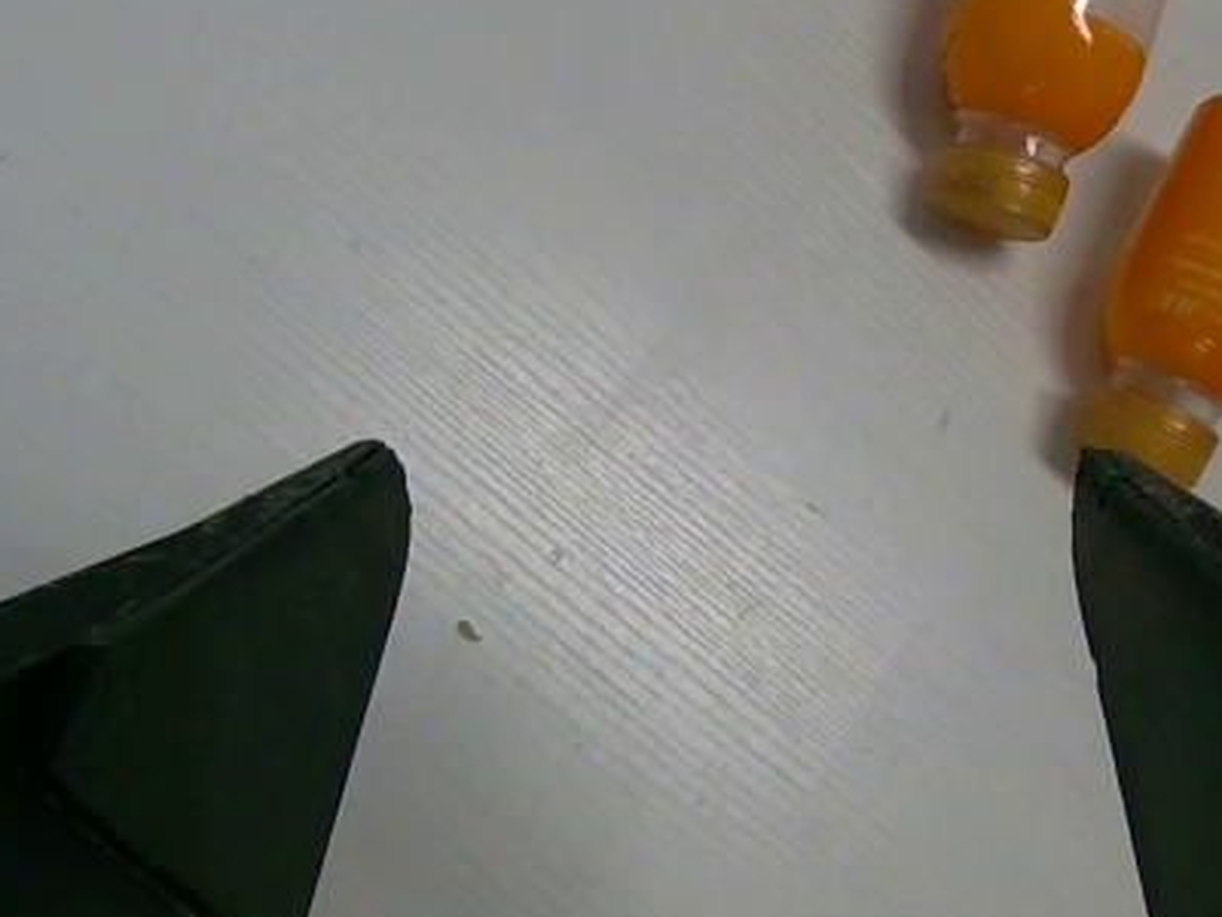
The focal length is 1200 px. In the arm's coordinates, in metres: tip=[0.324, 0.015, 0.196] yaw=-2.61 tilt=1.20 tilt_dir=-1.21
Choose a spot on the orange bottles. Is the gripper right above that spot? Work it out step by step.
Orange bottles: at (1061, 4)
Going straight down, the gripper lands at: (484, 582)
Error right in the image ~ 0.141 m
Error up in the image ~ 0.162 m
Image right, in the arm's axes = (cos(yaw), sin(yaw)) = (cos(-2.61), sin(-2.61)) = (-0.862, -0.507)
Image up, in the arm's axes = (-sin(yaw), cos(yaw)) = (0.507, -0.862)
Move = error right * image right + error up * image up = 0.141 * (-0.862, -0.507) + 0.162 * (0.507, -0.862) = (-0.039, -0.211) m
Target = tip + move = (0.324, 0.015) + (-0.039, -0.211) = (0.285, -0.196) m
Distance to move = sqrt((-0.039)**2 + (-0.211)**2) = 0.215 m
Lined up (within 0.02 m)? 0.215 >= 0.02, so no
